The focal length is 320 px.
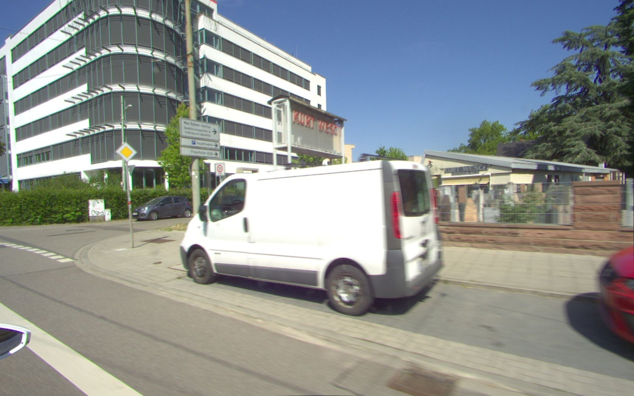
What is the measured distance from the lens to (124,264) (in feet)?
24.9

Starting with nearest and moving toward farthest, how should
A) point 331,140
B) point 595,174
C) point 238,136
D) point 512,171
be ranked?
point 331,140 < point 512,171 < point 595,174 < point 238,136

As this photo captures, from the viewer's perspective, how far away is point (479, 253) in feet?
22.7

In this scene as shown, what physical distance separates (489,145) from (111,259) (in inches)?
3374

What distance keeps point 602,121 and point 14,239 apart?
5901 cm

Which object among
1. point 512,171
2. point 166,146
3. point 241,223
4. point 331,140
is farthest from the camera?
point 166,146

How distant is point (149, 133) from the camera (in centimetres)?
2872

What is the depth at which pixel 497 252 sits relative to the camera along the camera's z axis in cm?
696

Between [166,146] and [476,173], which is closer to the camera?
[476,173]

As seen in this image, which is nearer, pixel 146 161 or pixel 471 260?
pixel 471 260

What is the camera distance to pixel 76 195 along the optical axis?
2025 cm

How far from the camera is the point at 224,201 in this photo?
542 cm

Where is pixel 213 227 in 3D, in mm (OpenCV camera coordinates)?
(-1796, 390, 5582)

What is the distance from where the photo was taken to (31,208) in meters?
18.9

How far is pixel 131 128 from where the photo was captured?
2817cm

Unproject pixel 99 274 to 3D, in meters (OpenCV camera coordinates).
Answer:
(-4.63, 1.45, 6.89)

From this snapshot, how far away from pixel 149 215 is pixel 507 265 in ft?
66.4

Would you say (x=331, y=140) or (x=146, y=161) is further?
(x=146, y=161)

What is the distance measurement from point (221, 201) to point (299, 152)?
740 centimetres

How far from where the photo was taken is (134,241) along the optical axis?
435 inches

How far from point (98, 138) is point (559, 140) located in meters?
57.5

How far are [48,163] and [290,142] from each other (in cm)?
3682

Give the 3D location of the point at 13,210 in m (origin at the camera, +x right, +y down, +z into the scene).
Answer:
(-17.86, 0.37, 19.06)
